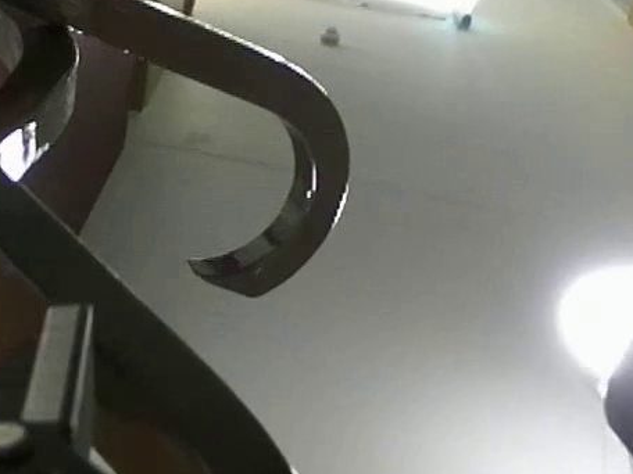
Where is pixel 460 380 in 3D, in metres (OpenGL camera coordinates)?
(0.352, -0.364, -2.506)

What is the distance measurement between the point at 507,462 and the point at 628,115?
2.797m

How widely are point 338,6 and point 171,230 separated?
2912mm

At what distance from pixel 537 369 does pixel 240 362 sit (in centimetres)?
82.1

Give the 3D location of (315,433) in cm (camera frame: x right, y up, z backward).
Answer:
(-0.9, -44.7, -219.3)

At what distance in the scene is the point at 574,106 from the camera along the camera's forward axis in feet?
15.183

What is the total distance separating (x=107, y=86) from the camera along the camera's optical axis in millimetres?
2685

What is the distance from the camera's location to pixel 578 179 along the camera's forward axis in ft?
12.662

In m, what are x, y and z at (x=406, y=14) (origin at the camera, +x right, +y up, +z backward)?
(0.478, 1.242, -5.417)

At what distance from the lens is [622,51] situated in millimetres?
5562

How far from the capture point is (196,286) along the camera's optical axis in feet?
8.452

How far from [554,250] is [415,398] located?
3.596 ft

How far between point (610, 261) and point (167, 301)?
5.122 feet

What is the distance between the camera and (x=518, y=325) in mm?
2808

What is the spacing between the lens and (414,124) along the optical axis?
13.099 ft

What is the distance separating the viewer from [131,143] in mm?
3245

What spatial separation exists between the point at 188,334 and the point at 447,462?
683 millimetres

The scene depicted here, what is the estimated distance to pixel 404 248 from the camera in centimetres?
304.1
